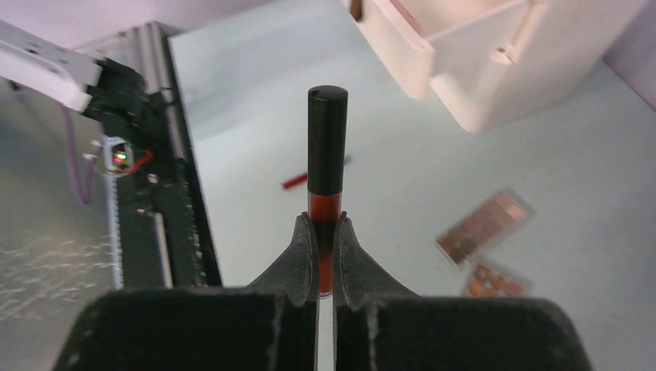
What's the palette near <502, 212>'s width? Roughly is fine. Say it as you would aloud. -> Forty-six millimetres.
Please determine how far apart the palette near <502, 212> and the red-and-black tube near <326, 97> are. Roughly is fine. Say it as you would aloud. -> Four hundred thirty-eight millimetres.
